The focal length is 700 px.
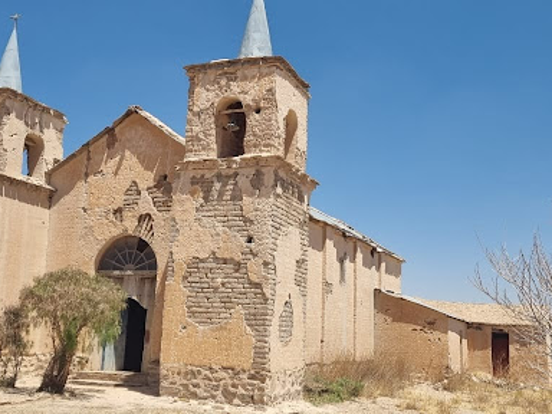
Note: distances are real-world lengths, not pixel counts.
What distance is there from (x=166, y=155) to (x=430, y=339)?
10.7m

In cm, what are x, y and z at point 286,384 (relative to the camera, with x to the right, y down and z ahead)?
(23, 379, 1495)

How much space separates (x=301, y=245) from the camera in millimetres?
16229

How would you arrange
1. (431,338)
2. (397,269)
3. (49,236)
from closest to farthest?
(49,236)
(431,338)
(397,269)

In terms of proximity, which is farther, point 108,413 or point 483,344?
point 483,344

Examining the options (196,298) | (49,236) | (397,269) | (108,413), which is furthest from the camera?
(397,269)

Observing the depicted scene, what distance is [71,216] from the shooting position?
17.9 meters

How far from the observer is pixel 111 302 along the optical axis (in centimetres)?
1499

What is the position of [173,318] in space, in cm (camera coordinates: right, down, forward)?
(-221, 239, 1500)

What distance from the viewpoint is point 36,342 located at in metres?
17.1

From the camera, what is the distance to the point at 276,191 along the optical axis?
14.9 meters

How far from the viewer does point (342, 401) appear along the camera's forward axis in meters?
16.1

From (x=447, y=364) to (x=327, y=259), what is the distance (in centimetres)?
551

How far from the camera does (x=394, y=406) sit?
53.3 ft

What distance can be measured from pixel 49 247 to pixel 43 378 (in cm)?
409

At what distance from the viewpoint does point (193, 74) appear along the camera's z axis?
53.2ft

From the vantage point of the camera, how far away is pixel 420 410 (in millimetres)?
15454

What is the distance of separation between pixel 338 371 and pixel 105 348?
20.5 ft

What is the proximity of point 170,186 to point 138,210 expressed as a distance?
1051mm

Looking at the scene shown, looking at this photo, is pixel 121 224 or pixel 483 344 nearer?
pixel 121 224

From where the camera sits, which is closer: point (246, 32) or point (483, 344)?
point (246, 32)

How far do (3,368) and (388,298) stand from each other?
12.6m

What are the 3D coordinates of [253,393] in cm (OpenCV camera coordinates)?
(-45, 374, 1403)
